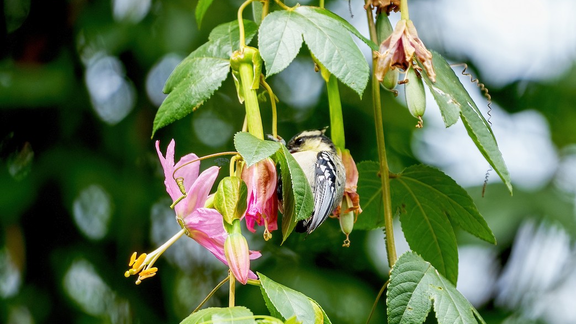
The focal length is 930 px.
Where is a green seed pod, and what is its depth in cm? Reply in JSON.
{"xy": [381, 37], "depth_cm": 71.8}
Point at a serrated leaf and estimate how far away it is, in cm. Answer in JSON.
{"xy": [470, 117], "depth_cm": 71.3}
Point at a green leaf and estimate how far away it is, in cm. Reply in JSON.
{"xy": [423, 212], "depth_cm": 80.9}
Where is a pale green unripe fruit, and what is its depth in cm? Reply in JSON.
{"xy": [415, 97], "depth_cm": 67.3}
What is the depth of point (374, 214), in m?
0.831
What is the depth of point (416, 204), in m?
0.813
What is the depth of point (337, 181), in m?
0.680
